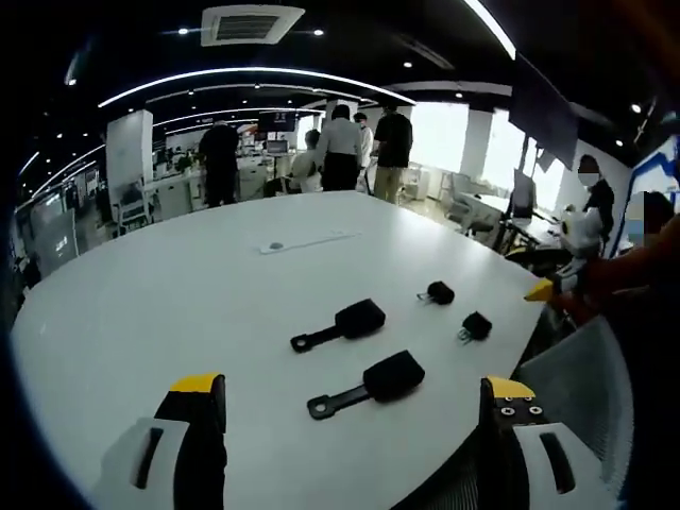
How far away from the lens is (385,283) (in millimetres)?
501

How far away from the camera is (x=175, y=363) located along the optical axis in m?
0.24

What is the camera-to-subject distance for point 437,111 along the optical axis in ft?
12.76

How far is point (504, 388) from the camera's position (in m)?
0.08

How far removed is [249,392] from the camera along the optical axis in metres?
0.24

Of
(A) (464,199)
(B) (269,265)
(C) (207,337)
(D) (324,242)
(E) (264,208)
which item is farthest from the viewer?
(A) (464,199)

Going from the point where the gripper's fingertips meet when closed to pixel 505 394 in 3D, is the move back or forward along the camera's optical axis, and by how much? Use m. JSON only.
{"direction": "back", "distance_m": 0.041}

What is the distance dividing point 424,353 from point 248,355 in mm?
278

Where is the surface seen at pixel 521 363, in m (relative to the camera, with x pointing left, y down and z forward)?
(-0.333, 0.183, 0.321)

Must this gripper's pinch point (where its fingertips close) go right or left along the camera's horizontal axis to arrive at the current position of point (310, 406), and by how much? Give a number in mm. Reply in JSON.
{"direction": "left", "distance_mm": 54}

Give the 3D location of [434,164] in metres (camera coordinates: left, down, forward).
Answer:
(-1.863, -2.409, 4.432)

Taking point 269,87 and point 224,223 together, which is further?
point 269,87

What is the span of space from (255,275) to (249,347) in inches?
7.98

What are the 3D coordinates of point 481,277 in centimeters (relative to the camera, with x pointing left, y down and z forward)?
(-38.6, 2.1, 58.7)

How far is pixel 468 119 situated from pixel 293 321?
514.5 centimetres

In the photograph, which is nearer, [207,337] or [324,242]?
[207,337]

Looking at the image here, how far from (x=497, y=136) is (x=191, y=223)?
489.1 centimetres

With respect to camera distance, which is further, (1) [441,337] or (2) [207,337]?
(1) [441,337]

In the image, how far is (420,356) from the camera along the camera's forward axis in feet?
1.09

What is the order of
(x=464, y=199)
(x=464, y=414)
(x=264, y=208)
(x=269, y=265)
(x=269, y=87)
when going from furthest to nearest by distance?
1. (x=269, y=87)
2. (x=464, y=199)
3. (x=264, y=208)
4. (x=269, y=265)
5. (x=464, y=414)

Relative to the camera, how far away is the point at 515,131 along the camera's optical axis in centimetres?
278.2

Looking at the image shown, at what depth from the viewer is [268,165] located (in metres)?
2.67

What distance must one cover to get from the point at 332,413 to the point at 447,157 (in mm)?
5154

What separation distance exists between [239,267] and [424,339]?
17.02 inches

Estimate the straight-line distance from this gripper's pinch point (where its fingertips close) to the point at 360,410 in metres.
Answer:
0.18

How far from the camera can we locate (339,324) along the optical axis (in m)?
0.35

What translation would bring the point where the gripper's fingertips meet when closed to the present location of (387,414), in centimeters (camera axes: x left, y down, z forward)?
(-4.2, 12.6, 12.8)
